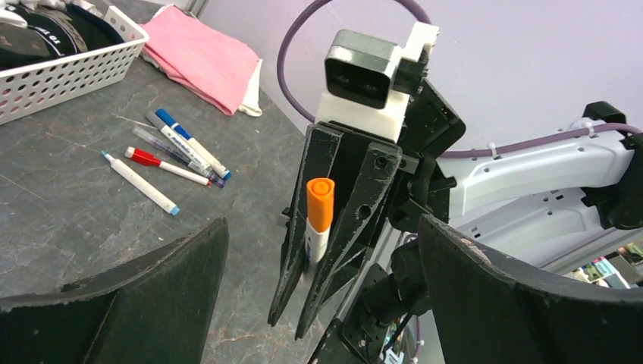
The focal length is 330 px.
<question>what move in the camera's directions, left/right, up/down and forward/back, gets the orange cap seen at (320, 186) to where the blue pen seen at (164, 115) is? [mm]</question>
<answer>left 237 millimeters; up 101 millimeters; forward 332 millimeters</answer>
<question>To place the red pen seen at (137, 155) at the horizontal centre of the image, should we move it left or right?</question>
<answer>right</answer>
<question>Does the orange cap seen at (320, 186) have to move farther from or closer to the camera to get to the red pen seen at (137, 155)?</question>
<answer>farther</answer>
